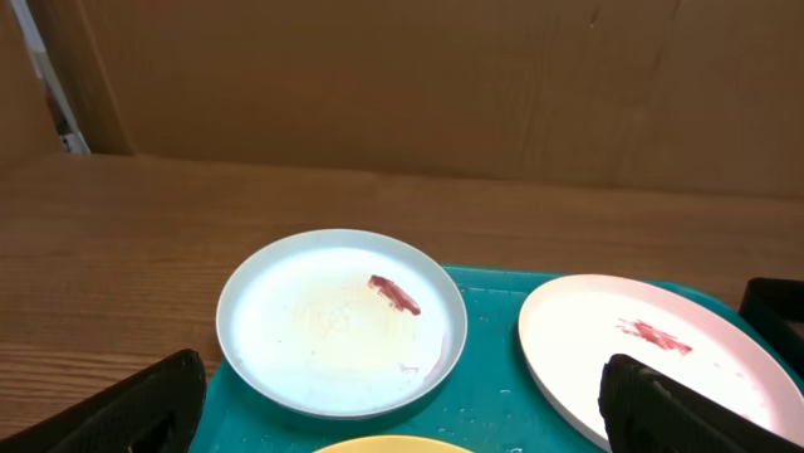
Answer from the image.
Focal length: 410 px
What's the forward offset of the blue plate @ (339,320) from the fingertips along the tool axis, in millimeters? 185 mm
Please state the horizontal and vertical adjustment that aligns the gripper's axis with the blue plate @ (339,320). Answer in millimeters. left: 50 mm / down: 134 mm
